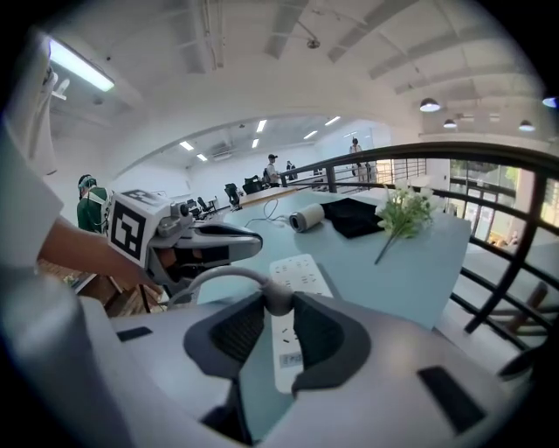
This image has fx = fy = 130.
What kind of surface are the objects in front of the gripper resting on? A light blue-green tabletop
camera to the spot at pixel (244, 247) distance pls ~15.7 cm
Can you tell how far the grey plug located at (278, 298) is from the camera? ~9.9 cm
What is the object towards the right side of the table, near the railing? It is a sprig of green leaves with small pale flowers.
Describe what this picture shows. A wide-angle view from a gripper holding a plug above a white power strip on a table, with a cylindrical object, a black cloth and a plant sprig further back, another hand-held gripper on the left, and people in a bright indoor space behind.
